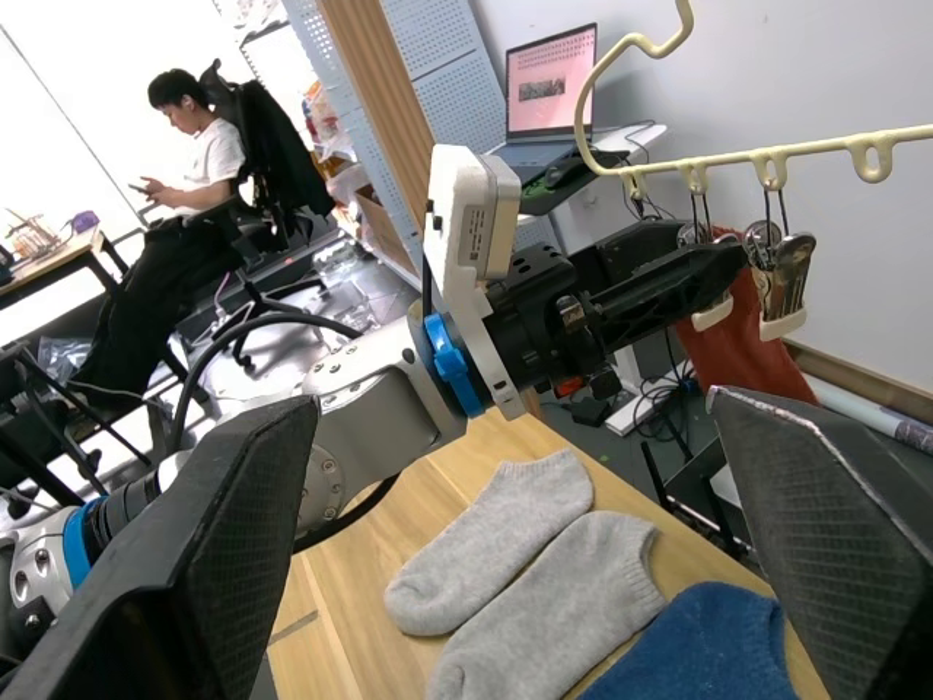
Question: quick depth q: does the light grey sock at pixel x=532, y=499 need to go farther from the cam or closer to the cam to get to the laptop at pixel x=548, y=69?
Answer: Farther

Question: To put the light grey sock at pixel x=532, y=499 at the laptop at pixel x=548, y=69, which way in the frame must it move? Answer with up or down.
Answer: Up

